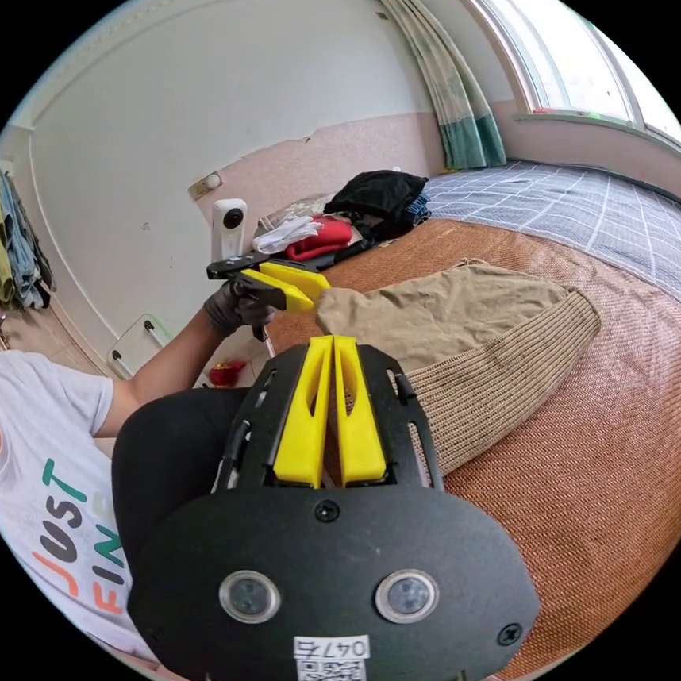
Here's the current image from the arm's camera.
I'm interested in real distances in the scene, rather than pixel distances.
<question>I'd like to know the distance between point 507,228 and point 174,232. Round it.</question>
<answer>202 cm.</answer>
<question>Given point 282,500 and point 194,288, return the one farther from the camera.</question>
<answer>Point 194,288.</answer>
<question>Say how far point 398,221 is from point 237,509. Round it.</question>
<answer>97 cm.</answer>
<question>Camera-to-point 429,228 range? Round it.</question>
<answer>80 cm.</answer>
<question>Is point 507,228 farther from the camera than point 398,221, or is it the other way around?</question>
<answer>Point 398,221.</answer>
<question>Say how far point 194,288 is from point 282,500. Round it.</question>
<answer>196 cm.</answer>
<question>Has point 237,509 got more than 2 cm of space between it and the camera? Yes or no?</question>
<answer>Yes.</answer>
